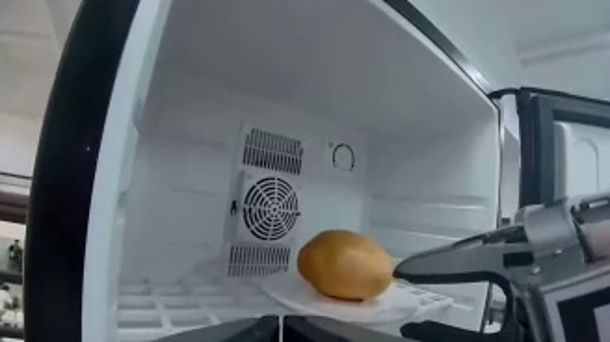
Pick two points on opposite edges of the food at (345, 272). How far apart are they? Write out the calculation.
Actual size: about 6.2 cm
Opposite edges: (345, 231), (345, 298)
Size in the image = 298 - 231 = 67 px
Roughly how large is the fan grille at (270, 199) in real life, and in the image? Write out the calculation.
Actual size: about 8.2 cm
Opposite edges: (270, 177), (270, 240)
Size in the image = 240 - 177 = 63 px
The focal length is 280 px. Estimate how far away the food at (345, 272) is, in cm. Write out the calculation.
Distance from the camera = focal length * actual size / size in the image = 280 * 6.2 / 67 = 25.9 cm
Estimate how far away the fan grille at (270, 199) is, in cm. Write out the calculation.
Distance from the camera = focal length * actual size / size in the image = 280 * 8.2 / 63 = 36.4 cm
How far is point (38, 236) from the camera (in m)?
0.076
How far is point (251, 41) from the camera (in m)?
0.221
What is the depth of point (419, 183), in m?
0.369
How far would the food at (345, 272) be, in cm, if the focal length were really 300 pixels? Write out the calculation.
Distance from the camera = focal length * actual size / size in the image = 300 * 6.2 / 67 = 27.8 cm
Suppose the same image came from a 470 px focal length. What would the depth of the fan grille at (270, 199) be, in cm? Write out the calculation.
Distance from the camera = focal length * actual size / size in the image = 470 * 8.2 / 63 = 61.2 cm
